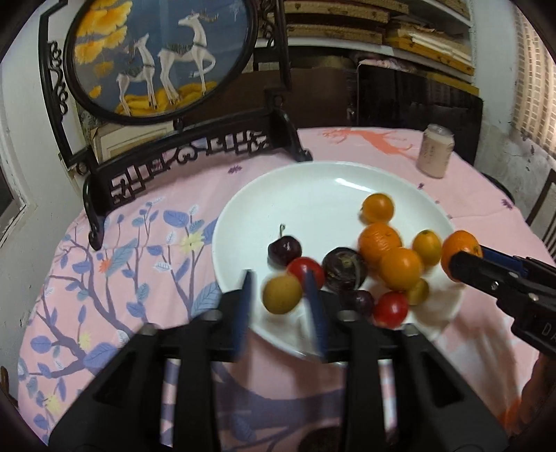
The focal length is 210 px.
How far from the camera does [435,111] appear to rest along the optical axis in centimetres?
105.4

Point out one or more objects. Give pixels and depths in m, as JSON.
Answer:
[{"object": "yellow-brown fruit", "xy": [281, 294], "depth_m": 0.112}, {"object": "white plate", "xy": [313, 181], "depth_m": 0.281}]

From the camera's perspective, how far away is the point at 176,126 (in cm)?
28.1

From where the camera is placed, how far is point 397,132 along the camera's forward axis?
19.30 inches

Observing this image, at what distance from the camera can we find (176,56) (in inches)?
8.51

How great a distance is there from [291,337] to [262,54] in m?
1.158

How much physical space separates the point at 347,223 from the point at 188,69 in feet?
1.023

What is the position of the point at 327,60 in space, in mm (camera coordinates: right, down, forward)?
(254, -822, 851)

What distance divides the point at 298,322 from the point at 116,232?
0.290 m

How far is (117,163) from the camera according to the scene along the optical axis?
0.852ft

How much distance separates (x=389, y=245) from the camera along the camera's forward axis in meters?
0.165

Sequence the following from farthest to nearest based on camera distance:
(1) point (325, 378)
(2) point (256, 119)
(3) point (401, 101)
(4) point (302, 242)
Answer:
(3) point (401, 101) → (2) point (256, 119) → (4) point (302, 242) → (1) point (325, 378)

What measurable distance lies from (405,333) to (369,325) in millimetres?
15

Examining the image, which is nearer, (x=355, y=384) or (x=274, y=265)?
(x=355, y=384)

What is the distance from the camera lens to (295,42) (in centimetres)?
75.0

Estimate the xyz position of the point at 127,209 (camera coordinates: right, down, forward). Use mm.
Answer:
(-252, -18, 292)

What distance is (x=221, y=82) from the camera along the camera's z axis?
0.915 feet

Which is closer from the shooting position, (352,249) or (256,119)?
(352,249)
